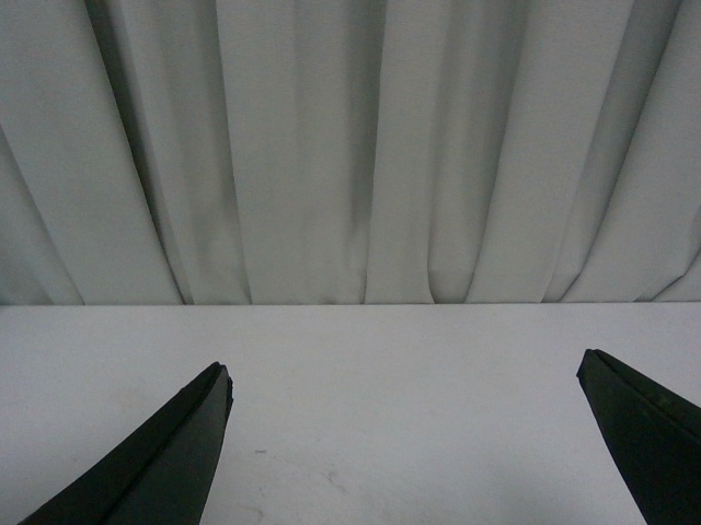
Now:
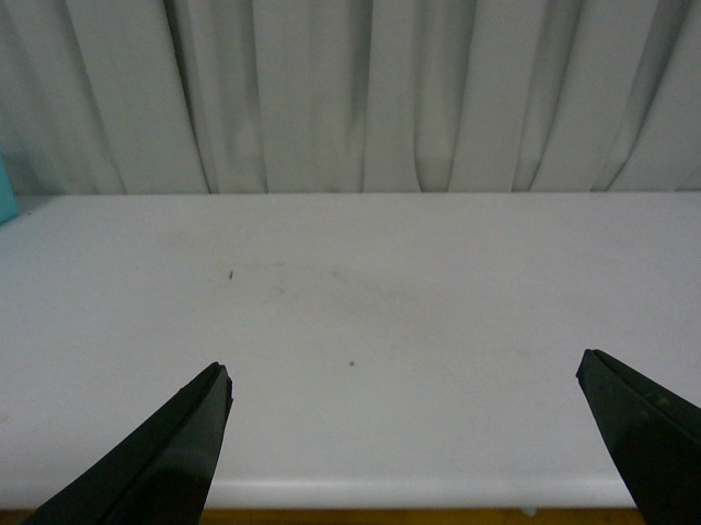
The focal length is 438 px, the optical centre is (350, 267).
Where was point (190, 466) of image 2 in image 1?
on the gripper
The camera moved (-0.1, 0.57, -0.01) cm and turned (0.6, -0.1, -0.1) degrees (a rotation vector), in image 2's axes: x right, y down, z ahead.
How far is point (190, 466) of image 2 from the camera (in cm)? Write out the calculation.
In image 1: it moves with the camera, so can't triangulate
Depth ≈ 8.0 cm
